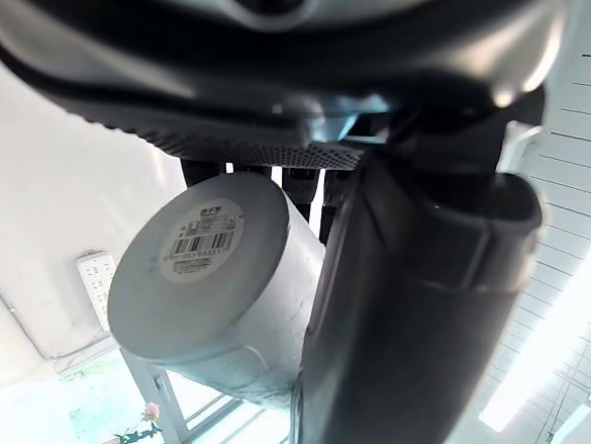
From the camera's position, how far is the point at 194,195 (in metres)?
0.109

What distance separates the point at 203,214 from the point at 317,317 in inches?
2.16

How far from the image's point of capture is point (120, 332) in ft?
0.302

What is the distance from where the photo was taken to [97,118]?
0.199ft

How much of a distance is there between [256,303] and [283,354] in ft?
0.074

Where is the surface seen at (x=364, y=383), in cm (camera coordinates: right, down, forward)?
(1.3, 3.2, 5.8)

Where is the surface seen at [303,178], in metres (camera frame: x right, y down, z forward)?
(0.003, -0.018, 0.127)

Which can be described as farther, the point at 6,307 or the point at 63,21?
the point at 6,307

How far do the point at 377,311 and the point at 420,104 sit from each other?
0.115 feet

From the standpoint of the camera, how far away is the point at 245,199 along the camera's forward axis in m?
0.099

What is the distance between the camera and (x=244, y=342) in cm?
7.9

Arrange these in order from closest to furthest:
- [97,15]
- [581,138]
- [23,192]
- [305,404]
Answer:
[97,15]
[305,404]
[23,192]
[581,138]

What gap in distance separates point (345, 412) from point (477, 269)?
4.0 centimetres

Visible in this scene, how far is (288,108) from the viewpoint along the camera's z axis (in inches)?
2.02

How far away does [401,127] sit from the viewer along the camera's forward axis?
0.053 meters

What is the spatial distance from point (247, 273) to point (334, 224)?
3.0cm

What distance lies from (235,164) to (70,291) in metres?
0.831

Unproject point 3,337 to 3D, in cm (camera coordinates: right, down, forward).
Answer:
(-55.3, 21.8, 57.5)

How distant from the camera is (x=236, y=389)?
0.089 m

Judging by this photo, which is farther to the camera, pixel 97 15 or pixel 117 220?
pixel 117 220

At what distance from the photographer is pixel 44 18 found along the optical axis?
4.3 centimetres

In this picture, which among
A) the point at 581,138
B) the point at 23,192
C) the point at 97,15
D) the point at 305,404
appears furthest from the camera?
the point at 581,138

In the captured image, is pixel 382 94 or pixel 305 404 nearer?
pixel 382 94
